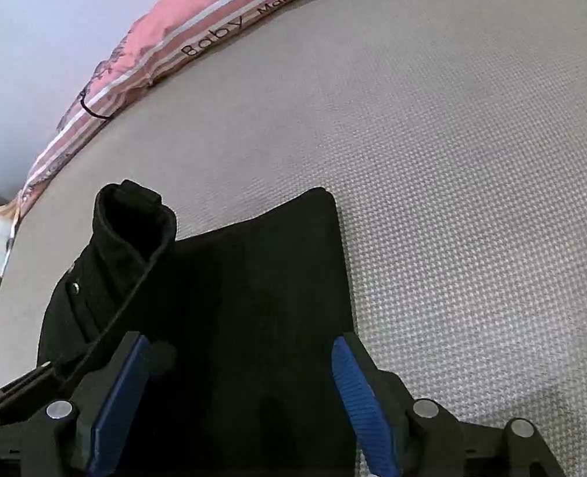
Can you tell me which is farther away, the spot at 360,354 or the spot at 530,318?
spot at 530,318
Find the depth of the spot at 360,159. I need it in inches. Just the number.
8.7
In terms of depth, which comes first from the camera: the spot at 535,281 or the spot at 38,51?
spot at 535,281
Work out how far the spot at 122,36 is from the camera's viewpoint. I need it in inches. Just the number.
21.2
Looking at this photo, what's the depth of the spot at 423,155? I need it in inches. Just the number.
7.8
